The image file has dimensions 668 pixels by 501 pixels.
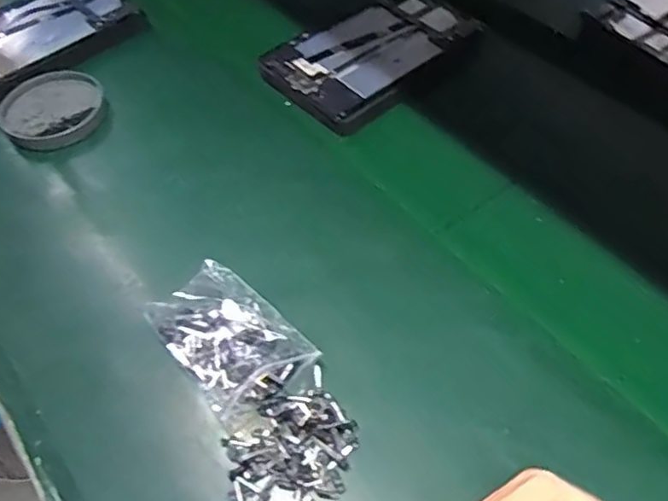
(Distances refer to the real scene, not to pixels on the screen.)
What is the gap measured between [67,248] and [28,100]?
0.238 m

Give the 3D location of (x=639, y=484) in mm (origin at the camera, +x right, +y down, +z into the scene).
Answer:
(225, 172, 468)

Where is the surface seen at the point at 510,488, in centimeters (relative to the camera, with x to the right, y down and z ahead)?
(11.1, 15.0, 39.8)

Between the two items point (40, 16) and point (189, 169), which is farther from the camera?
point (40, 16)

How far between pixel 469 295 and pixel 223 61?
1.343 ft

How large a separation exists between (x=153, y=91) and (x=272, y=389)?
409 mm

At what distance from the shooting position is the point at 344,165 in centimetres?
66.7

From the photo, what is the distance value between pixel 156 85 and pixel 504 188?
0.416 meters

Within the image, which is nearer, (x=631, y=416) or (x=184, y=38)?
(x=631, y=416)

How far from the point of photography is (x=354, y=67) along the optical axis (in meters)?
0.740

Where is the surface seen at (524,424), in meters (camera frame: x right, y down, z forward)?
(0.145, 0.132, 0.481)

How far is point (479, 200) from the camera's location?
61.9 cm

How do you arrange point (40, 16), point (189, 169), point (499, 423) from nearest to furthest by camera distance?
point (499, 423), point (189, 169), point (40, 16)

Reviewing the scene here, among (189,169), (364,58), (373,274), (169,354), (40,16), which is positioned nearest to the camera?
(169,354)

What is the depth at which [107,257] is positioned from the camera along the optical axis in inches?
23.43

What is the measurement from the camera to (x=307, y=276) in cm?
59.4

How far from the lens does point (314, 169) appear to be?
668 millimetres

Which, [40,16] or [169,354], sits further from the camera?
[40,16]

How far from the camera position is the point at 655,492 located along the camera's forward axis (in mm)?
465

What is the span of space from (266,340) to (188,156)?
25.4 cm

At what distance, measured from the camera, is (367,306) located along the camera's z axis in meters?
0.564

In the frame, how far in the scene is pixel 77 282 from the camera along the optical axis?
59.0 centimetres

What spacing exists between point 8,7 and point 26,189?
0.302 m
